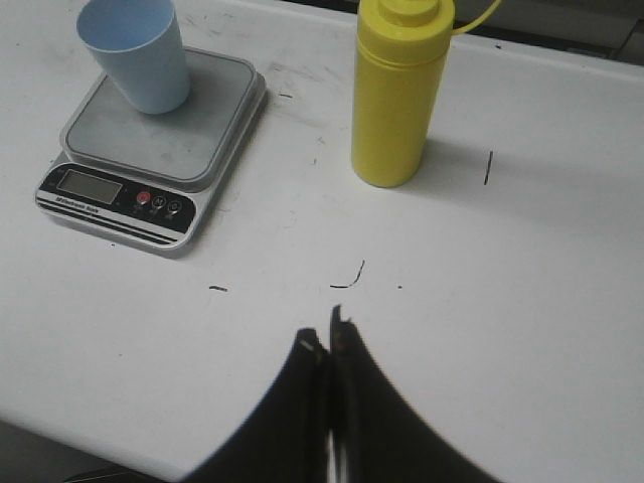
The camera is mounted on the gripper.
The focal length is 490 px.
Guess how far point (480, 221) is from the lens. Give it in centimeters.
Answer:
42.9cm
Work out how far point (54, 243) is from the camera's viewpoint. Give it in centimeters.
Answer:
42.9cm
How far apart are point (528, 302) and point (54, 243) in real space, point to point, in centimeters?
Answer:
39.7cm
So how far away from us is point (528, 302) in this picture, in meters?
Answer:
0.393m
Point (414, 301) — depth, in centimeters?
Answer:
39.6cm
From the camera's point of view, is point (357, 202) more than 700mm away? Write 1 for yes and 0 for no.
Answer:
0
